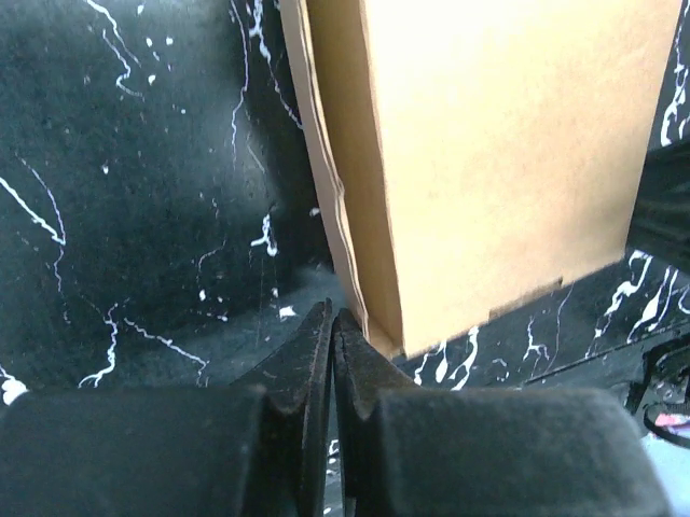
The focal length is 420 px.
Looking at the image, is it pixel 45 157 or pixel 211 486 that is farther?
pixel 45 157

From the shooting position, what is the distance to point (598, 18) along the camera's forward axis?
10.1 cm

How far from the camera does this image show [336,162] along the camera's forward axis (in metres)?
0.120

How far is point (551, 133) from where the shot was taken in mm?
111

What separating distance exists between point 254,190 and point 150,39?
5.2 centimetres

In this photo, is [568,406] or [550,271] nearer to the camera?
[568,406]

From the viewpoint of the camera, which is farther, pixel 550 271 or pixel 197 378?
pixel 197 378

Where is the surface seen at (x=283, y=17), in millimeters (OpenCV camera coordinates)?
(-15, -67, 115)

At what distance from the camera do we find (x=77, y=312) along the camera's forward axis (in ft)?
0.455

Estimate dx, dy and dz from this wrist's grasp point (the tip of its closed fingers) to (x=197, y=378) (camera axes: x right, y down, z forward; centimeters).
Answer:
(-5.4, 2.8, 1.9)

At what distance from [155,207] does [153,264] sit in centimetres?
2.0

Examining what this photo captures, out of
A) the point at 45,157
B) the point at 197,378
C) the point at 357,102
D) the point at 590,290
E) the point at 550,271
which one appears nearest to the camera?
the point at 357,102

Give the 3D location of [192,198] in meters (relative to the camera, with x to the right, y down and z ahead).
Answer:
(-0.047, -0.020, 0.136)

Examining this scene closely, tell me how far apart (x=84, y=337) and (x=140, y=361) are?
0.021 metres

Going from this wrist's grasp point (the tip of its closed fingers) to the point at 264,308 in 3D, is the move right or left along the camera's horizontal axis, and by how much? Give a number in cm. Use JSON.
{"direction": "left", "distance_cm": 2.6}

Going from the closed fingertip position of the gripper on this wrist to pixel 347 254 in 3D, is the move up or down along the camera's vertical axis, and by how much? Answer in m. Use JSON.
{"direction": "up", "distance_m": 0.021}

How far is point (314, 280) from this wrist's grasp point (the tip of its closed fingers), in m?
0.023

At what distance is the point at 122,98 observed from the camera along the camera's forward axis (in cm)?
11.6

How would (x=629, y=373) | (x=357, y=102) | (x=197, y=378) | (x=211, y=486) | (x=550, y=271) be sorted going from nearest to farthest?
1. (x=211, y=486)
2. (x=357, y=102)
3. (x=550, y=271)
4. (x=197, y=378)
5. (x=629, y=373)

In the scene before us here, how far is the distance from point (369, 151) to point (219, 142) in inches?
2.19

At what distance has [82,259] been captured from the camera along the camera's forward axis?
13.2cm

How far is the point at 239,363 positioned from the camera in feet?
0.567

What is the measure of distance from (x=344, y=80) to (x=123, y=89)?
0.063 m

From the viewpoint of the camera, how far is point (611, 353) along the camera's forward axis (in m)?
0.288

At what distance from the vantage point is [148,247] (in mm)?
137

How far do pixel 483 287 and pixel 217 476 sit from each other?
0.363 feet

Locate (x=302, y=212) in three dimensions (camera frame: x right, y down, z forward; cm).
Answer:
(-1.2, -1.7, 15.2)
